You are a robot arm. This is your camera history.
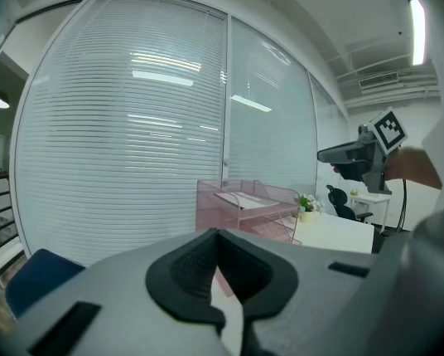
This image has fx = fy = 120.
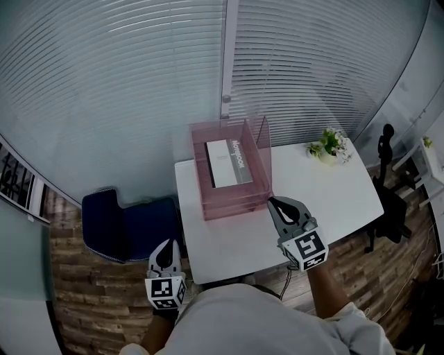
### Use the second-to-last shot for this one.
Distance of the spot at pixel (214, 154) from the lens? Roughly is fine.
About 60 cm.

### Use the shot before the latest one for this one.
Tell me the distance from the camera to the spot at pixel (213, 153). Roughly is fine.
60 cm from the camera.

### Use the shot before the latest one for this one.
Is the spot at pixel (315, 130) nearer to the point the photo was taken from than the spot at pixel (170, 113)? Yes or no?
No.

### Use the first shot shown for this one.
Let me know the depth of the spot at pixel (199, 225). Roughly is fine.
Looks like 50 cm.

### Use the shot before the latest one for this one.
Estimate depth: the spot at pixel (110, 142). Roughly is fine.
Estimated at 39 cm.

